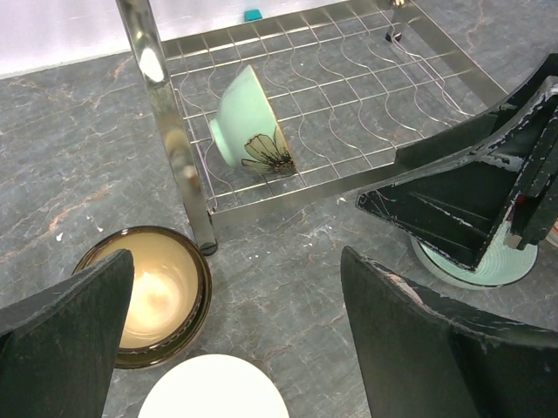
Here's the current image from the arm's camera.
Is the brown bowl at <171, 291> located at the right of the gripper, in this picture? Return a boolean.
false
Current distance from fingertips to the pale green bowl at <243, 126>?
219 millimetres
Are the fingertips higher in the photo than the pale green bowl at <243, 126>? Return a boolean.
false
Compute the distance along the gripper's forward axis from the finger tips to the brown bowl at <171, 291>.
91 millimetres
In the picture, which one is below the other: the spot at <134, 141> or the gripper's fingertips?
the gripper's fingertips
